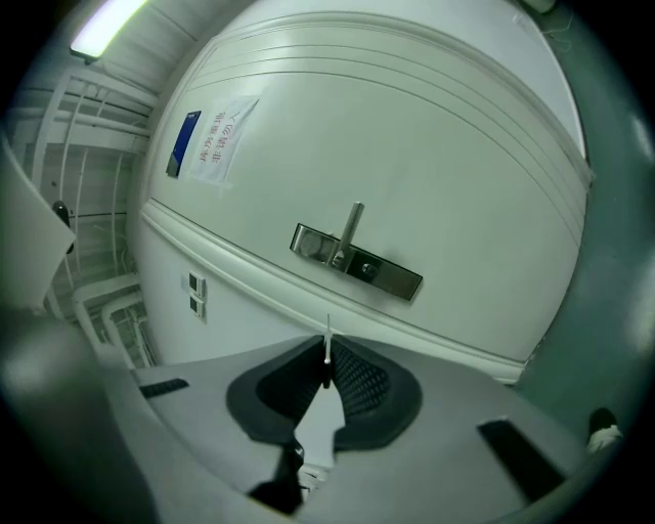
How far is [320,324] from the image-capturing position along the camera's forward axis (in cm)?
39.4

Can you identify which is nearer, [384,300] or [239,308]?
[384,300]

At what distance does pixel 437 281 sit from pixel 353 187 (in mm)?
311

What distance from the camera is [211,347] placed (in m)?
0.568

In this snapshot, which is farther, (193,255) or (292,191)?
(193,255)

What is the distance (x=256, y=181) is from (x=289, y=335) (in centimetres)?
46.7

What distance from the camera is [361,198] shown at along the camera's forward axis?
1.107 ft

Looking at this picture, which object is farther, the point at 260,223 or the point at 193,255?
the point at 193,255

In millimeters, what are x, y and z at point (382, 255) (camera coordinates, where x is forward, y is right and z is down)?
(354, 129, -12)

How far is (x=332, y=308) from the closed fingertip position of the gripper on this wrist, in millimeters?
300

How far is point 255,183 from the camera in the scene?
0.379m

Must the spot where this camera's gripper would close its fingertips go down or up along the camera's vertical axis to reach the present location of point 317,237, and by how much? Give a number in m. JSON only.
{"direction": "up", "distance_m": 0.107}

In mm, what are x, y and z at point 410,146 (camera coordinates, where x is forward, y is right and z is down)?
(290, 196, -268)

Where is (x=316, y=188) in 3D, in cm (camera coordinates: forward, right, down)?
(35.3, -2.7, -17.3)

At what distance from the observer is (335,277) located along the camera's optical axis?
0.389 metres

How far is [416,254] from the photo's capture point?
338 millimetres

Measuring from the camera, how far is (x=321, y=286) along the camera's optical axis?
400 millimetres

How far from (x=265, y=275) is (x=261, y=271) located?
1.7 cm

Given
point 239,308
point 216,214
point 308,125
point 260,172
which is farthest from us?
point 239,308

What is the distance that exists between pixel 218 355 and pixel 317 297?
2.042 feet

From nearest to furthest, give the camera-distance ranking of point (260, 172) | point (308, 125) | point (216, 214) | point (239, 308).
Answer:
point (308, 125)
point (260, 172)
point (216, 214)
point (239, 308)

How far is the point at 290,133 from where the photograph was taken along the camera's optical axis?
0.334 m

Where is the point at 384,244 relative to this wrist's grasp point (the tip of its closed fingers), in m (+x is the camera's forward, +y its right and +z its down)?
(0.241, 0.139, -0.091)

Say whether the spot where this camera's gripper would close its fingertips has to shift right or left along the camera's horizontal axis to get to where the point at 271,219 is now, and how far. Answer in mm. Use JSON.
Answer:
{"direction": "left", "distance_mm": 142}

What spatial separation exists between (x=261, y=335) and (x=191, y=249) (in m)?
0.395

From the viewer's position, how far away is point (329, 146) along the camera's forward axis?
0.326 m

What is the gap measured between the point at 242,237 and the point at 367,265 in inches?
14.24
